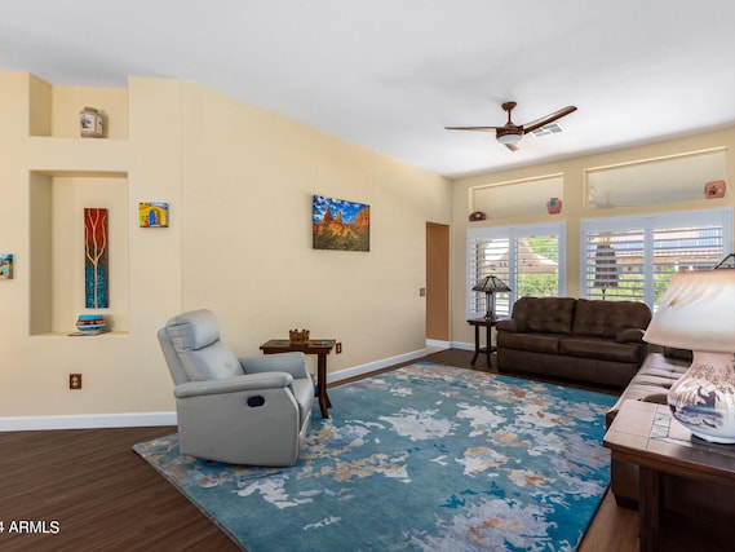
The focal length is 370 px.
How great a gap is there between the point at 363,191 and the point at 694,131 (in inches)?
155

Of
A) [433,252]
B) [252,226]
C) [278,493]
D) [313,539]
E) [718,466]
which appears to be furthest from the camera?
[433,252]

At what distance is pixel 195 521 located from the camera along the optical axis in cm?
197

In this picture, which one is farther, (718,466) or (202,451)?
(202,451)

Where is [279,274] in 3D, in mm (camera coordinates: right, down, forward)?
(-939, -15, 4065)

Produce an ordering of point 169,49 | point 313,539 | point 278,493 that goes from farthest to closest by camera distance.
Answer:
1. point 169,49
2. point 278,493
3. point 313,539

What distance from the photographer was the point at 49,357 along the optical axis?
3.24 m

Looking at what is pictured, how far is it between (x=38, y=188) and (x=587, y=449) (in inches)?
194

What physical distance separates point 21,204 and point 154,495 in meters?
2.68

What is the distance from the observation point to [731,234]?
4.09 meters

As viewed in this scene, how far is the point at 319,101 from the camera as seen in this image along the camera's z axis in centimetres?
365

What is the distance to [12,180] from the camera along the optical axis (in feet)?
10.5

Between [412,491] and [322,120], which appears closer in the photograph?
[412,491]

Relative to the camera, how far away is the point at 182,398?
2489 mm

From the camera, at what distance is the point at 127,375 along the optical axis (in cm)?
329

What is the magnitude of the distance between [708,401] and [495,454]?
1.49m

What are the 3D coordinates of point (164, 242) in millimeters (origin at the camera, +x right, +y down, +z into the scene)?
(-1762, -293, 3333)

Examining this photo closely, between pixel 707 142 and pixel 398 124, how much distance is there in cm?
364

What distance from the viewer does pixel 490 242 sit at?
6.09 meters

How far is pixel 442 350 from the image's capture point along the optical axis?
6359 mm

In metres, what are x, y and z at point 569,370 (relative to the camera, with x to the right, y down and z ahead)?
(2.42, 1.13, 4.38)

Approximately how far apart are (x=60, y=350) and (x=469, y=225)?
553 centimetres

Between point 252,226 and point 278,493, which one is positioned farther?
point 252,226
